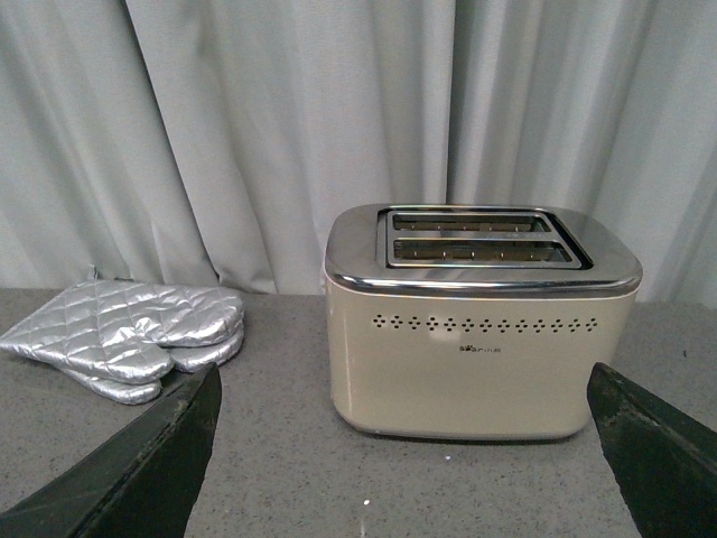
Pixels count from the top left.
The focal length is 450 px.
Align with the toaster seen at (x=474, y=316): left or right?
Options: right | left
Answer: right
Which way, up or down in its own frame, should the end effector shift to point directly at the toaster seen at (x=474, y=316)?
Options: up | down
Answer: down
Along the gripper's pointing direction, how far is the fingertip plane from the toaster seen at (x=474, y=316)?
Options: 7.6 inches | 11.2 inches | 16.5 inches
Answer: 7.6 inches
